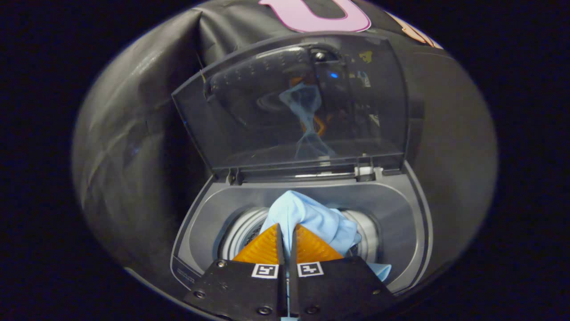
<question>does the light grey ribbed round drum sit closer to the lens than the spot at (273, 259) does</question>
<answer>no</answer>
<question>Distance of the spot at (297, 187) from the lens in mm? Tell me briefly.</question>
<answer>Depth: 206 mm.</answer>
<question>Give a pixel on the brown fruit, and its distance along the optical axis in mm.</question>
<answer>I can't tell, because I don't see any brown fruit.</answer>
